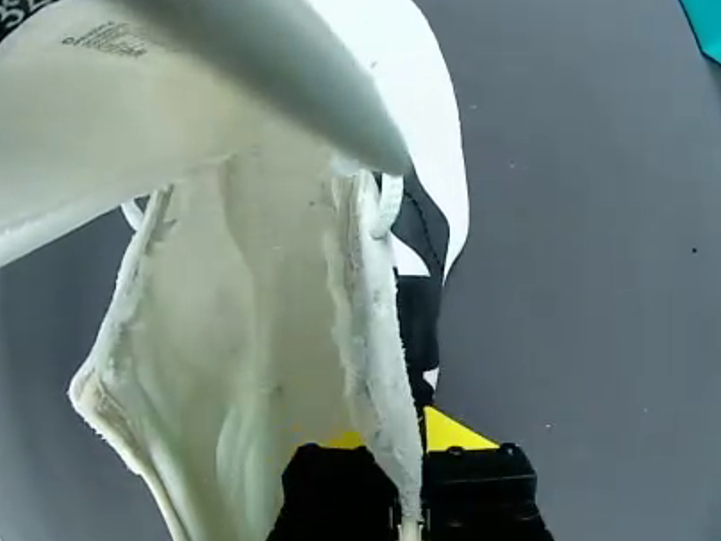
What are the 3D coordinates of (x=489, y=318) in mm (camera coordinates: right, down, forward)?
(57, 22, 159)

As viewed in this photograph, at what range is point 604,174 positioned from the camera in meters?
0.160

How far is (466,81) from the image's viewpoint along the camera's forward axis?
0.168m

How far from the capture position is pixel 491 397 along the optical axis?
0.513 ft

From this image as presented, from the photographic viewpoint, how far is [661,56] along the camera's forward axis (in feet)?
0.534

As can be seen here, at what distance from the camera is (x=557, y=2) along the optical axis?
0.169 metres

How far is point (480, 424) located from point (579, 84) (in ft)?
0.616

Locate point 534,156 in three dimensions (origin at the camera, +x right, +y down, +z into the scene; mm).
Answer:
(83, -57, 163)

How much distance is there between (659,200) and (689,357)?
0.094 metres

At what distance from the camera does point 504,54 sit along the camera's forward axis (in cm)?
16.8

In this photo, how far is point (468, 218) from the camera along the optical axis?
0.162m

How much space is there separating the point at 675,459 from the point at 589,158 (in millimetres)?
190

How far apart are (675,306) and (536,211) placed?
10.3cm

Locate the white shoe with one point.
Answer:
(265, 297)

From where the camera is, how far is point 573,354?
0.155 meters
